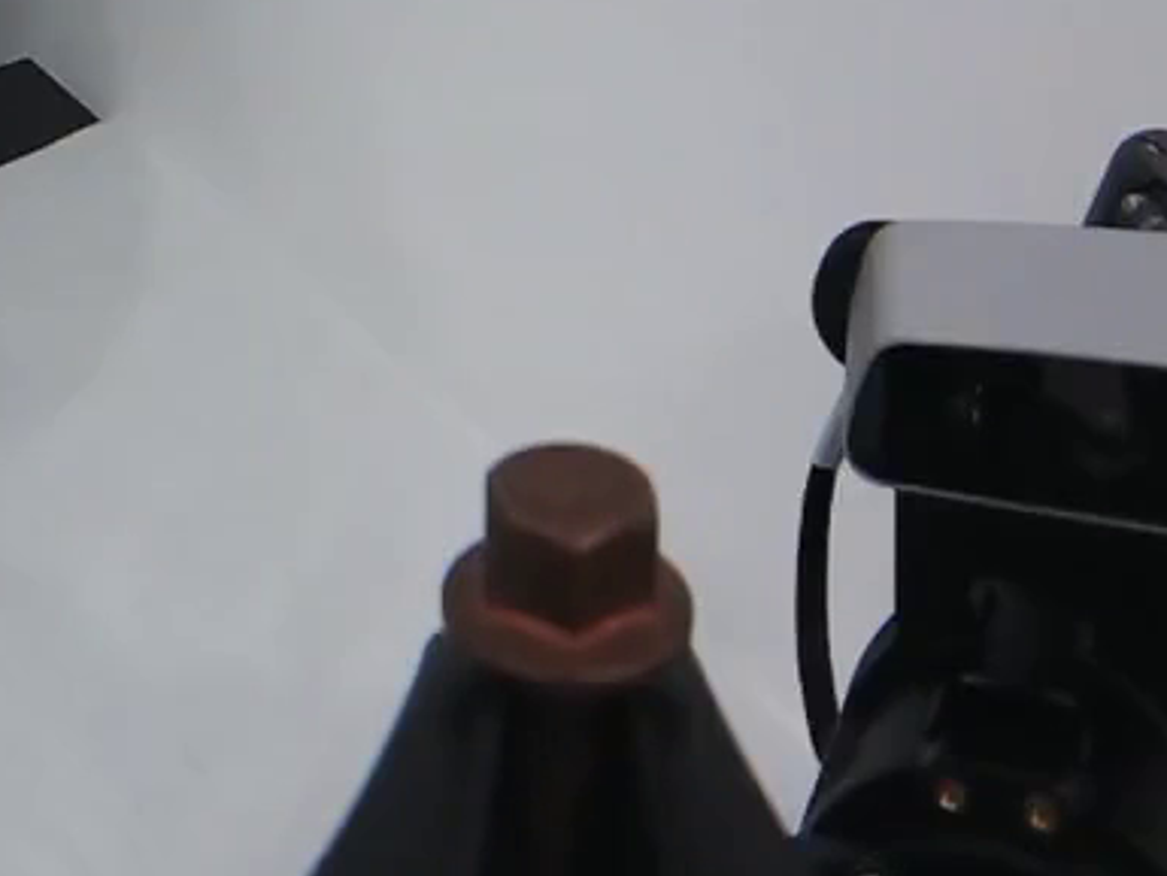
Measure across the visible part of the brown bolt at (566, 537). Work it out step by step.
Real size ≈ 1.6 cm
Edge pixels: (566, 447), (566, 680)
Apparent size = 680 - 447 = 233 px
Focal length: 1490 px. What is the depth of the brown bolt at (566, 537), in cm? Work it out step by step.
Distance from the camera = focal length × real size / apparent size = 1490 × 1.6 / 233 = 10.2 cm
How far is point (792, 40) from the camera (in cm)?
54.3
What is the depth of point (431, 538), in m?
0.63
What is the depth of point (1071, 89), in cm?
50.9
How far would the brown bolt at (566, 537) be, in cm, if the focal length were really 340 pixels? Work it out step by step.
Distance from the camera = focal length × real size / apparent size = 340 × 1.6 / 233 = 2.3 cm
